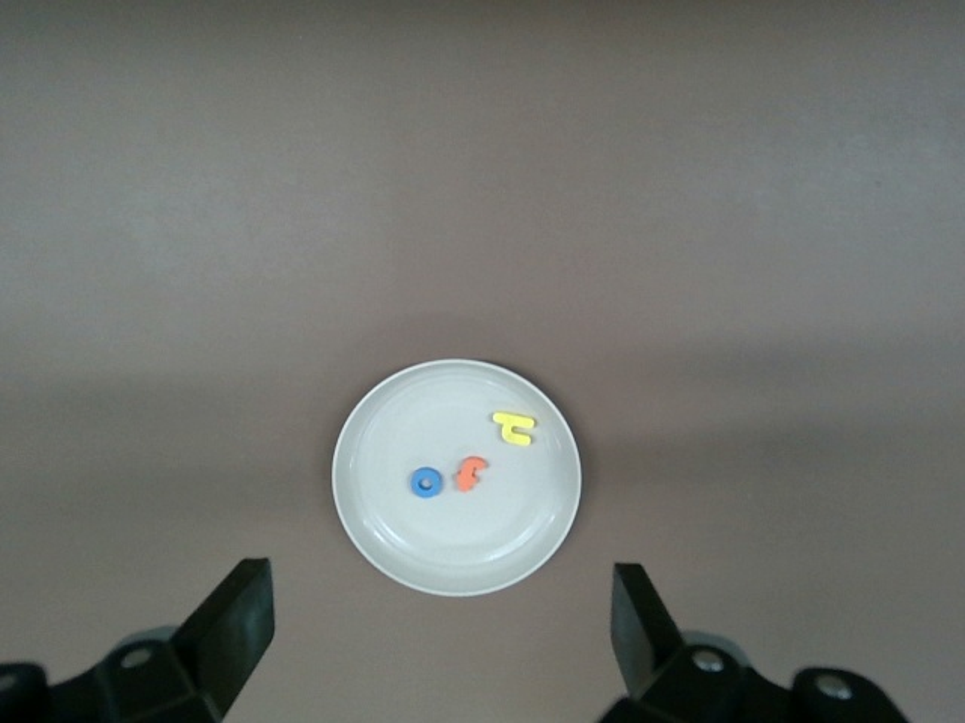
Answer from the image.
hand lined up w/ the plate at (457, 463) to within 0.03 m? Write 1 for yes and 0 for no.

0

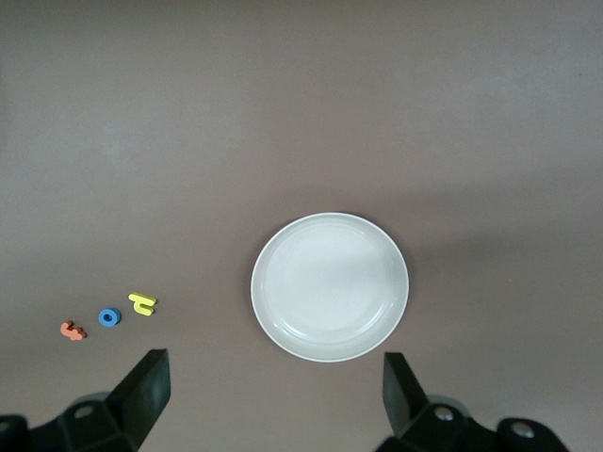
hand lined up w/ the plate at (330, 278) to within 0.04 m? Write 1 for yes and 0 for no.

0

